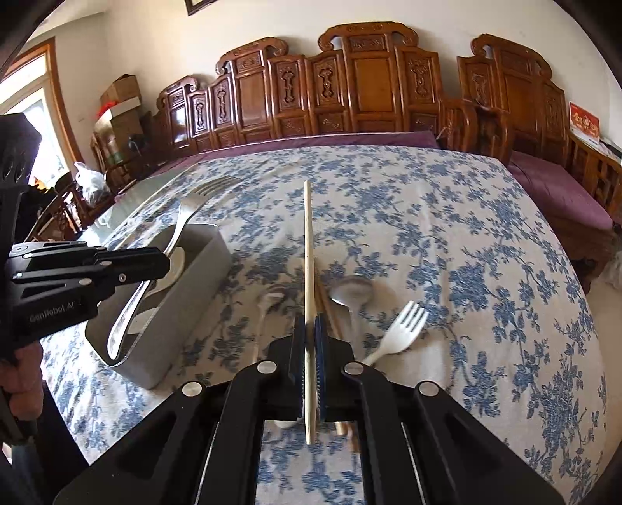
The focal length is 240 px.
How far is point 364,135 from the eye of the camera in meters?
1.014

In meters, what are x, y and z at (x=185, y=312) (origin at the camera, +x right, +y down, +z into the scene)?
(-0.130, 0.053, 0.223)

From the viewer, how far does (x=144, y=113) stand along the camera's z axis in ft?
4.754

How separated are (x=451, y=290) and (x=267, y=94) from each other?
141.9 cm

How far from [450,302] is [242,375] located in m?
0.210

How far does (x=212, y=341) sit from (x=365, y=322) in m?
0.152

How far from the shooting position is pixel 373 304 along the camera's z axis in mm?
224

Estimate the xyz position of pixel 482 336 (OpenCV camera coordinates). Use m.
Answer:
(0.159, 0.069, 0.170)

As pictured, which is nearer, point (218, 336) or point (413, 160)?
point (218, 336)

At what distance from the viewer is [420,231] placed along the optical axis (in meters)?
0.288

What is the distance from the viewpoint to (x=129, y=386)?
18.5 centimetres

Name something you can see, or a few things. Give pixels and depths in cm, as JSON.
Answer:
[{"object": "brown chopsticks", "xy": [331, 310], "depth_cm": 22.6}]

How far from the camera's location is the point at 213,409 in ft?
0.218

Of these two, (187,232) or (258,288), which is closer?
(258,288)

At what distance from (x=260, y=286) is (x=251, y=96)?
1.403 meters

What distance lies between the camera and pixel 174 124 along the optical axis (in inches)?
56.66

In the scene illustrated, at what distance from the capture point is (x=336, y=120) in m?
1.097

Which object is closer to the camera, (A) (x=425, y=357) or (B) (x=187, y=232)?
(A) (x=425, y=357)
